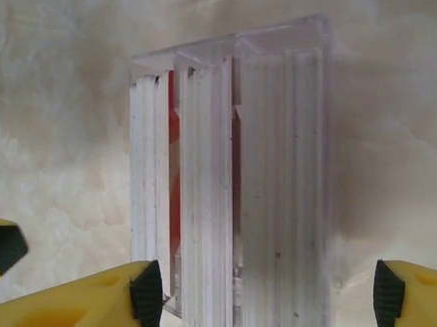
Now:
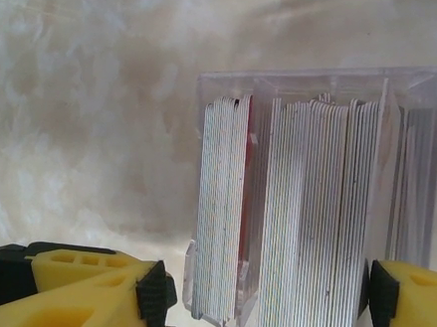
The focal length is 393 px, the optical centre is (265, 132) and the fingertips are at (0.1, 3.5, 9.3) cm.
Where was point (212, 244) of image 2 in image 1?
[145, 222]
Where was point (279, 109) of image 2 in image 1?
[187, 78]
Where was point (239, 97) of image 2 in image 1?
[159, 74]
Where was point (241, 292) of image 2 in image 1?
[178, 270]
